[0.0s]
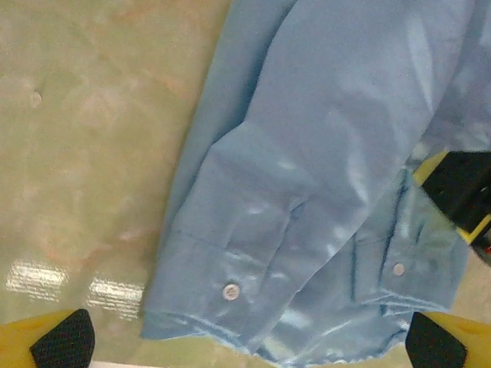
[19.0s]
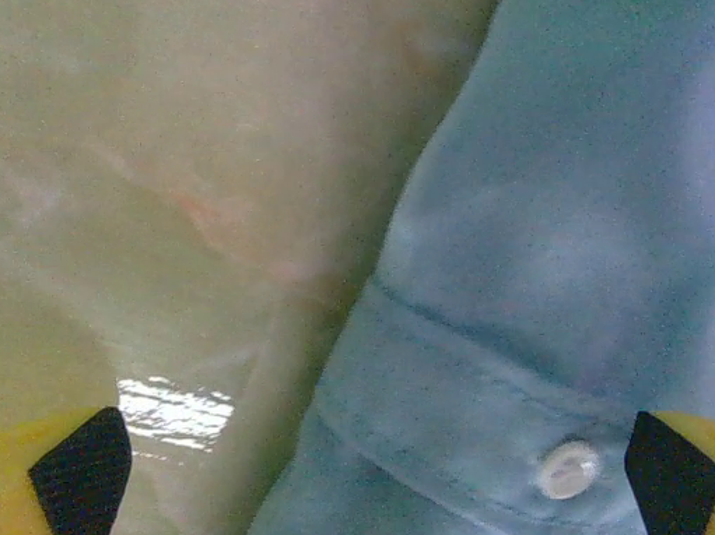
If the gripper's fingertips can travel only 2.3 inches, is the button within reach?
yes
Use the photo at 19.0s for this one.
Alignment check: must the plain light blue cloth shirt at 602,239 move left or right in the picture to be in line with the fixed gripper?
left
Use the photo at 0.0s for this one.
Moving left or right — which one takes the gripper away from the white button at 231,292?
right
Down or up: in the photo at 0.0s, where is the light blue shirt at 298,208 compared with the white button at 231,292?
up
